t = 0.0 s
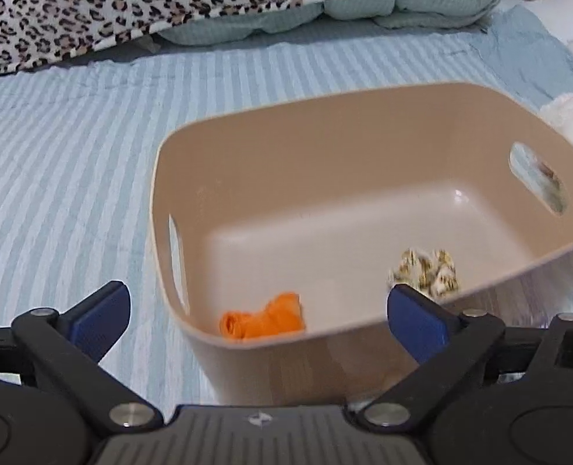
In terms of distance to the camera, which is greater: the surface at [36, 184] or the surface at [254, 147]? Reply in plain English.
In this photo, of the surface at [36, 184] and the surface at [254, 147], the more distant one is the surface at [36, 184].

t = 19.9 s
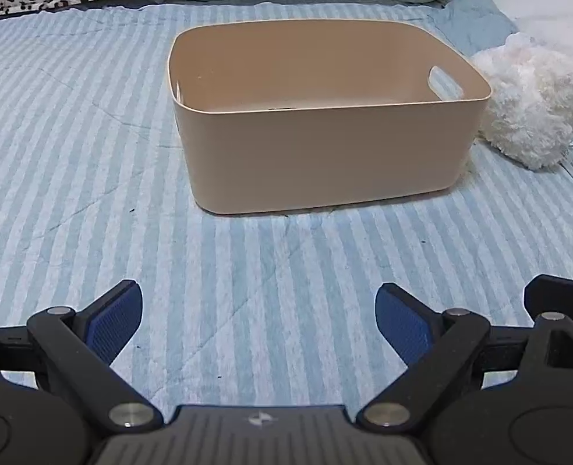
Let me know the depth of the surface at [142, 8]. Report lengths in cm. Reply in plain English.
From the viewpoint of this photo, the surface at [142, 8] is 72.5cm away.

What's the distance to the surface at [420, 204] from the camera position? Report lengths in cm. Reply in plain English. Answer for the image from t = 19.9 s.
In camera coordinates, the surface at [420, 204] has a depth of 42.1cm.

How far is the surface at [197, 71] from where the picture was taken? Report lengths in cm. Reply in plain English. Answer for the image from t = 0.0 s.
The picture puts the surface at [197, 71] at a depth of 62.2cm.

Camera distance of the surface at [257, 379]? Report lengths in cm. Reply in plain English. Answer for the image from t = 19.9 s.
The camera's distance to the surface at [257, 379] comes out to 29.4cm.

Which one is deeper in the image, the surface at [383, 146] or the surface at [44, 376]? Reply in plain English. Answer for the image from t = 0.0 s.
Comparing the surface at [383, 146] and the surface at [44, 376], the more distant object is the surface at [383, 146].

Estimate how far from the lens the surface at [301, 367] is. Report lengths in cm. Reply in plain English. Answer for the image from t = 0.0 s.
From the lens, the surface at [301, 367] is about 20.5cm away.

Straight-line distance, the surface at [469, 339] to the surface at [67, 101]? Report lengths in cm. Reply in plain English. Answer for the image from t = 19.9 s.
Taking depth into account, the surface at [469, 339] and the surface at [67, 101] are 55.5cm apart.

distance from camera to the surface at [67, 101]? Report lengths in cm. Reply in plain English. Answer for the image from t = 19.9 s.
The camera is separated from the surface at [67, 101] by 49.7cm.

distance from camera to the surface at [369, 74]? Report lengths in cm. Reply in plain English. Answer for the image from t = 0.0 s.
The z-distance from the camera to the surface at [369, 74] is 60.2cm.

